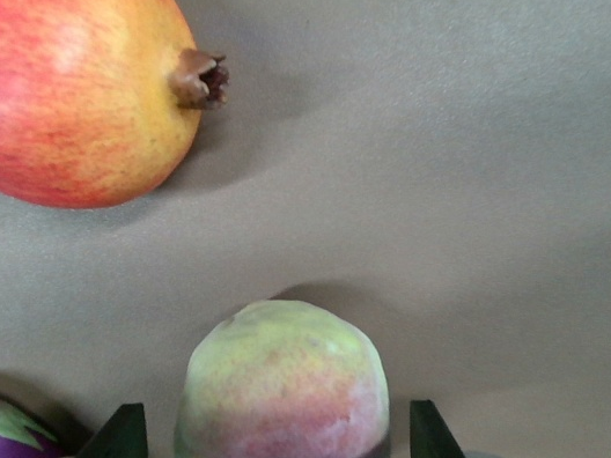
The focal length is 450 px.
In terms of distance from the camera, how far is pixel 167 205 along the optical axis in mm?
171

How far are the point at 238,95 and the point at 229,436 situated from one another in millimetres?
115

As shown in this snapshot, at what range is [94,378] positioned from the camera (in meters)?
0.178

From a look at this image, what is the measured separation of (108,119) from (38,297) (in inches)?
4.02

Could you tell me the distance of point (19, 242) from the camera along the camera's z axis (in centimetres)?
17.3

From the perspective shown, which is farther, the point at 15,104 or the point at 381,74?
the point at 381,74

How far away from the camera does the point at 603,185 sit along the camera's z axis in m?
0.164

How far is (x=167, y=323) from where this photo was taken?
175 mm

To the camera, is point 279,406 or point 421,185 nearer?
point 279,406

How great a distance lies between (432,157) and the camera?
16.5cm

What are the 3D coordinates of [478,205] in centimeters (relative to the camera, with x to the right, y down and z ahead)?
(6.4, -0.9, 16.6)

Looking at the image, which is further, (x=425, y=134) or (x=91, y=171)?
(x=425, y=134)

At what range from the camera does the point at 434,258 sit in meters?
0.169

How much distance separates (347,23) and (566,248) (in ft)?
0.379

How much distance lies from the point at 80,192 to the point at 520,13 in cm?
15.6

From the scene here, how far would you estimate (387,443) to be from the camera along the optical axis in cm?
13.2

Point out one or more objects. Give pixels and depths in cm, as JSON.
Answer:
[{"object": "yellow-green fruit", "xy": [284, 412], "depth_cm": 11.7}]

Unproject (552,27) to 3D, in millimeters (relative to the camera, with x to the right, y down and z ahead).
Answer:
(87, -71, 159)
